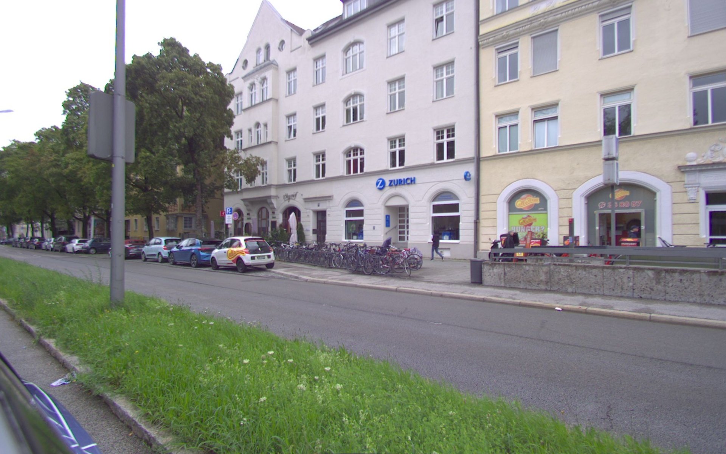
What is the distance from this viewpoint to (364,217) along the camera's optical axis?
982 inches

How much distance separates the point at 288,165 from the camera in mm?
30828

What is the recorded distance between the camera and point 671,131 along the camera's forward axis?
1460 centimetres

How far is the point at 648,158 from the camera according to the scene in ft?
49.7

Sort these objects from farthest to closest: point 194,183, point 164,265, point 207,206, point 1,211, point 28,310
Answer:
point 1,211, point 207,206, point 194,183, point 164,265, point 28,310

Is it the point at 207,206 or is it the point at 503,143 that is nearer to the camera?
the point at 503,143

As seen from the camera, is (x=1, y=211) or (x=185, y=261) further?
(x=1, y=211)

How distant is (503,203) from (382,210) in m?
7.70

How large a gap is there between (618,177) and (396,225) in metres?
14.2

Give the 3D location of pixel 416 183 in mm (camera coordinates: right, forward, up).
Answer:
(3497, 22309, 2431)

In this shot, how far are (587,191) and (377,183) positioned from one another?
38.2 feet

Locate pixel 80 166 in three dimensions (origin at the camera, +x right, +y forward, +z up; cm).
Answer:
(-2501, 3403, 517)

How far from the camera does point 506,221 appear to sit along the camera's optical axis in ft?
61.9

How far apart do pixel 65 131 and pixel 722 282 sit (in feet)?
151

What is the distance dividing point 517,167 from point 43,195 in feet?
166

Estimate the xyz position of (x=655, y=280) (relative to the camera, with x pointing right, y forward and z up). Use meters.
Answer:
(6.64, 8.40, -1.18)

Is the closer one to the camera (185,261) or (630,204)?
(630,204)

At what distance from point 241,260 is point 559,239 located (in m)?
14.4

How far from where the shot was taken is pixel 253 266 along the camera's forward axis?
16646mm

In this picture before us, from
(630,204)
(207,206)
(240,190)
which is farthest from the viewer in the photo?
(207,206)

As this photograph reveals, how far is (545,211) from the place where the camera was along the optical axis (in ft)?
58.5

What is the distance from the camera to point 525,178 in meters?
18.2

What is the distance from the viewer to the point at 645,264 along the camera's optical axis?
28.9 ft
